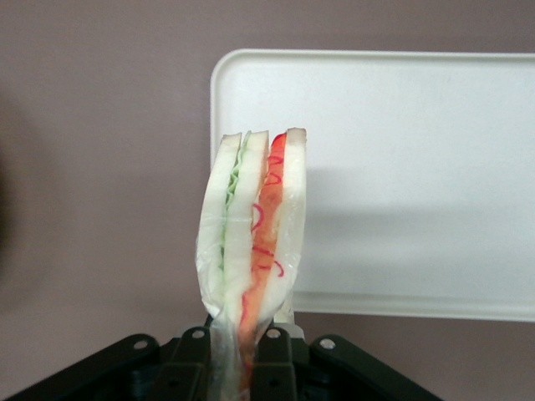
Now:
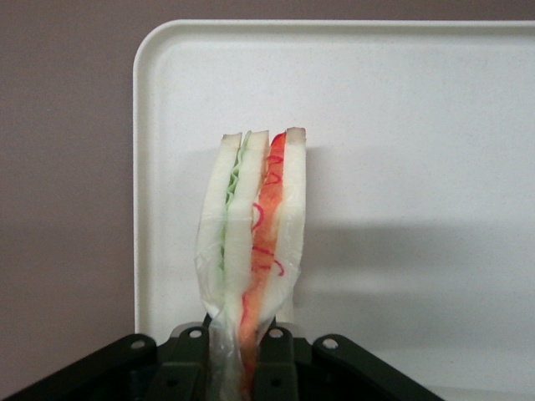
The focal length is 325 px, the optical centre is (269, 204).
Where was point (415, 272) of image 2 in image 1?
[401, 219]
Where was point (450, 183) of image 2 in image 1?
[425, 159]
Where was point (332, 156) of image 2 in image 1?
[346, 142]
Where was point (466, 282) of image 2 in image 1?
[434, 225]
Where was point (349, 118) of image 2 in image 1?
[358, 116]
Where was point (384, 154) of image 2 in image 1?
[381, 140]
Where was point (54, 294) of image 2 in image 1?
[152, 240]
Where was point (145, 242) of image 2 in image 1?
hidden
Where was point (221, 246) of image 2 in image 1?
moved
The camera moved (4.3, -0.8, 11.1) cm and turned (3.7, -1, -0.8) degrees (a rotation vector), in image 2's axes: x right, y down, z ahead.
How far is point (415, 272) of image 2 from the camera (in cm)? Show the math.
In image 1: (401, 219)
Lens distortion: small
Corrected for the turn = (401, 219) rotated by (-3.7, 1, 0.8) degrees = (408, 242)
Disparity in y = 242 - 272 = -30 px
Pixels from centre = 242 - 204 = 38 px
Depth = (focal length * move down - pixels from centre * move ahead) / disparity = (325 * (-0.8) - 38 * 11.1) / (-30) = (-260 - 421.8) / (-30) = -681.8 / (-30) = 22.7 cm
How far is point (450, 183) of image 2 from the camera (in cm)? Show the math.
In image 1: (425, 159)
Lens distortion: small
Corrected for the turn = (425, 159) rotated by (-3.7, 1, 0.8) degrees = (431, 182)
Disparity in x = 431 - 450 = -19 px
Pixels from centre = 431 - 269 = 162 px
Depth = (focal length * move right - pixels from centre * move ahead) / disparity = (325 * 4.3 - 162 * 11.1) / (-19) = (1397.5 - 1798.2) / (-19) = -400.7 / (-19) = 21.1 cm
